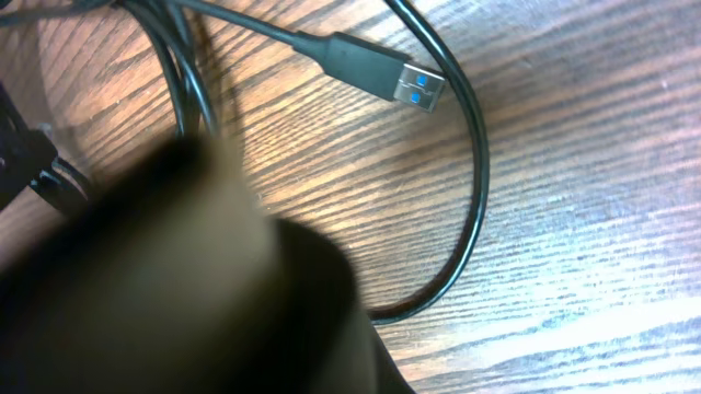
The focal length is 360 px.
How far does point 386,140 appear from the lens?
0.417 feet

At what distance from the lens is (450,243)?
13.1 centimetres

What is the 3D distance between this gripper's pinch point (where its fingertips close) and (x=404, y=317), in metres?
0.06

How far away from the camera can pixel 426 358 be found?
153 mm

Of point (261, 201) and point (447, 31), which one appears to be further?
point (261, 201)

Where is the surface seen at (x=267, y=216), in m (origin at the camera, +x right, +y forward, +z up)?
(-0.036, 0.159, -0.009)

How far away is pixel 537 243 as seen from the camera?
0.12 metres

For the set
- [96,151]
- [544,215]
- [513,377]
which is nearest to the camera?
[544,215]

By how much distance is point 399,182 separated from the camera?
13.1cm

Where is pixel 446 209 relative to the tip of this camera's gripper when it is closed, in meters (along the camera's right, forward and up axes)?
(0.036, 0.033, 0.030)

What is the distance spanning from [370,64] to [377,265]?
0.08 metres

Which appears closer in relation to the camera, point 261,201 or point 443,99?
point 443,99

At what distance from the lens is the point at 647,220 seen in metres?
0.10

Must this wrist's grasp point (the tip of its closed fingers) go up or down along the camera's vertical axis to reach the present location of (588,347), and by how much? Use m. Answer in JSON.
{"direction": "down", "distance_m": 0.019}

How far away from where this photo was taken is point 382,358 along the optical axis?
0.221 feet

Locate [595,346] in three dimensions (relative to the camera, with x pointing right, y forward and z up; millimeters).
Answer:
(87, 124, -53)

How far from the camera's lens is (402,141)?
0.410ft

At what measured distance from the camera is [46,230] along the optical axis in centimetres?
23.0

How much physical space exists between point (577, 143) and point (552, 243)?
34mm

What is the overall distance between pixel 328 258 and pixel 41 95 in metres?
0.18

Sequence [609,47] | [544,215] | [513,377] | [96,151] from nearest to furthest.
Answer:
[609,47] → [544,215] → [513,377] → [96,151]

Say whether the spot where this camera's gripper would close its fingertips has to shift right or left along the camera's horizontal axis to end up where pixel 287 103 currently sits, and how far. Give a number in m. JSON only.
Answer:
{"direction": "left", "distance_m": 0.023}

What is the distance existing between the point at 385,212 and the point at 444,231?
0.02 metres

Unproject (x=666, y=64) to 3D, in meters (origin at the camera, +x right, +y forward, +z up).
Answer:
(0.083, 0.092, 0.034)

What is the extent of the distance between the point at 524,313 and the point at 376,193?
70 millimetres

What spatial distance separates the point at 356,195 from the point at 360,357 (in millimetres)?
78

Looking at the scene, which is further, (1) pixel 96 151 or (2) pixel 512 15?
(1) pixel 96 151
